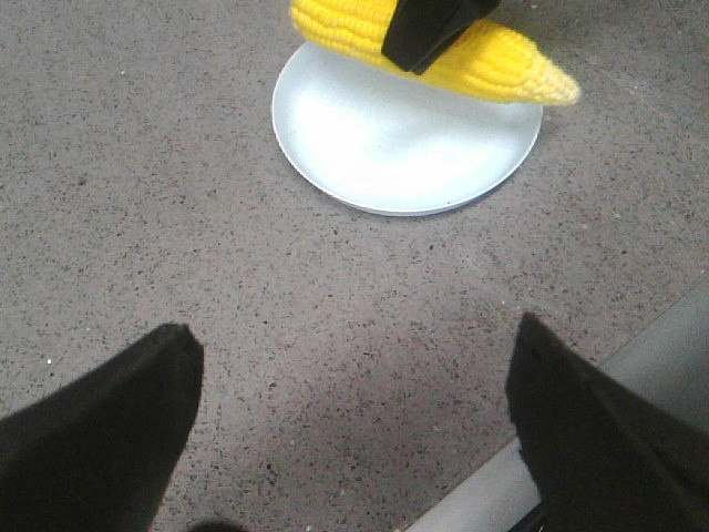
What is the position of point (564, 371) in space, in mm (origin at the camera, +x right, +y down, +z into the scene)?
(35, 22, 93)

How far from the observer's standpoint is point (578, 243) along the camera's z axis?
33.4cm

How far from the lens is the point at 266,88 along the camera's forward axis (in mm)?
411

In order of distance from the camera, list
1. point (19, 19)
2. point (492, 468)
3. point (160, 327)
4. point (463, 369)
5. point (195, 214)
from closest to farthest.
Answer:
point (160, 327), point (492, 468), point (463, 369), point (195, 214), point (19, 19)

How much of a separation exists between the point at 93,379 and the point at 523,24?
1.407 ft

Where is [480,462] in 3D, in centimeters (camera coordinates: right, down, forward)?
(6.3, 11.2, 27.6)

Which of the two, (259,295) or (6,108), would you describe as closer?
(259,295)

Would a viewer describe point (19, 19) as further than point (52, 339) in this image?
Yes

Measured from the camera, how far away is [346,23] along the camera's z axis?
1.130 feet

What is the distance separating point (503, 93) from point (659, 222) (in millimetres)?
127

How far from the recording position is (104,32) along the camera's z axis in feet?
1.484

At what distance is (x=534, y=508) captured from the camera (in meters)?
0.260

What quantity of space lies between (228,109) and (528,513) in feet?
1.053

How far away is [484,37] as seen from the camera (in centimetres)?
31.0

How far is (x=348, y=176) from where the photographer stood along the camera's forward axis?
35.9 cm

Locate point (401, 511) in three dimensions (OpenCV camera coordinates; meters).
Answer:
(0.023, 0.132, 0.268)

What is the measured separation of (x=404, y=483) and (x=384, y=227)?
0.149 meters

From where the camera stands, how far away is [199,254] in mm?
345

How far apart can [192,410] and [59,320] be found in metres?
0.264

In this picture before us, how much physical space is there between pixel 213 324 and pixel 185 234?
6.7cm

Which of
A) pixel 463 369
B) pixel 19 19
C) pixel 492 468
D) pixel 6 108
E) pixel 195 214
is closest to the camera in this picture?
pixel 492 468

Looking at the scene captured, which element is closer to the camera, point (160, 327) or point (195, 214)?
point (160, 327)

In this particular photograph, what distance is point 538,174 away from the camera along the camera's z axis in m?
0.360
